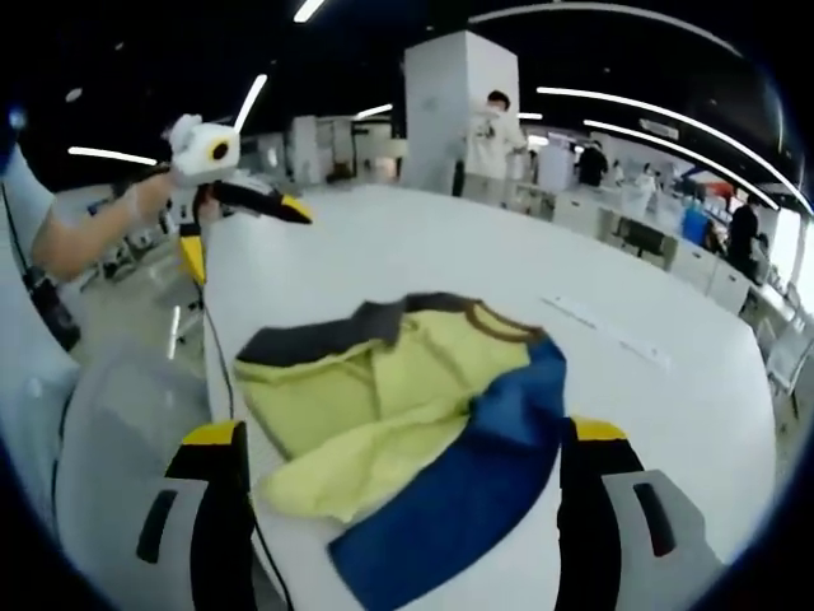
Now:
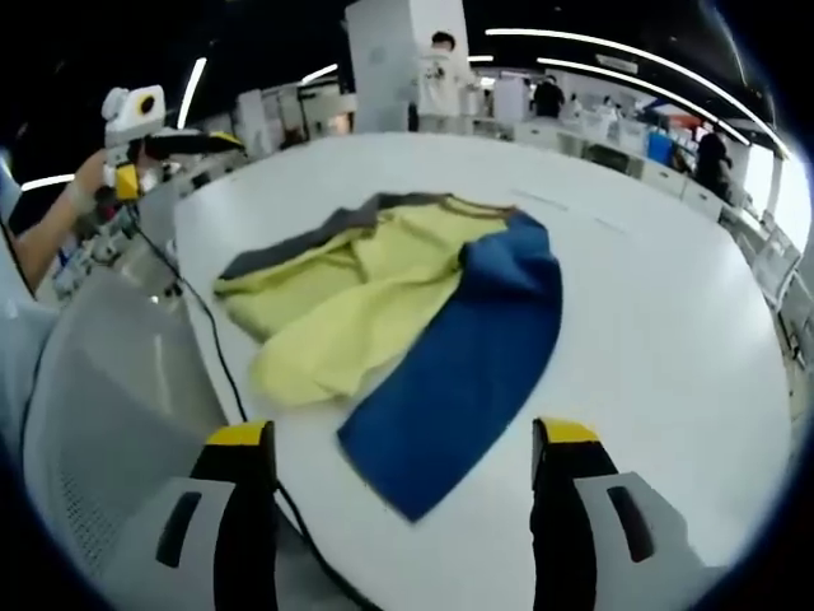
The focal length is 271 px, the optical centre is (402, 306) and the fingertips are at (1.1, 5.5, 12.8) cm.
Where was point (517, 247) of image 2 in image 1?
[529, 391]
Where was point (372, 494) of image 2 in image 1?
[352, 599]
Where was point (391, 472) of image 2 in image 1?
[371, 584]
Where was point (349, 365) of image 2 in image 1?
[347, 498]
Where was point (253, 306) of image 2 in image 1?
[269, 402]
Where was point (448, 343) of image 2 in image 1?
[438, 488]
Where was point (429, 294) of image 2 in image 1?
[433, 435]
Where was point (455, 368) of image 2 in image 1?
[439, 512]
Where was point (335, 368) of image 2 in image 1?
[334, 500]
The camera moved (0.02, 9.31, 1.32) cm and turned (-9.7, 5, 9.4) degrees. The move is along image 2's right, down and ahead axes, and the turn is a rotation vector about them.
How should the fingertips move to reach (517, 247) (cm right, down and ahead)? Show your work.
Same point in image 1: (529, 391)
Lens distortion: too large to triangulate
Depth ≈ 30.0 cm
Right of the camera ≈ 13.7 cm
Down from the camera ≈ -7.0 cm
Offset = (right, down, depth) − fingertips = (13.7, -7.0, 30.0) − (1.1, 5.5, 12.8) = (12.6, -12.5, 17.2) cm
Between the fingers? no
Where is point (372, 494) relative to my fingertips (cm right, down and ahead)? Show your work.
Same point in image 1: (352, 599)
Lens distortion: too large to triangulate
Depth ≈ 14.0 cm
Right of the camera ≈ -1.9 cm
Down from the camera ≈ 11.9 cm
Offset = (right, down, depth) − fingertips = (-1.9, 11.9, 14.0) − (1.1, 5.5, 12.8) = (-3.0, 6.4, 1.2) cm
Between the fingers? no
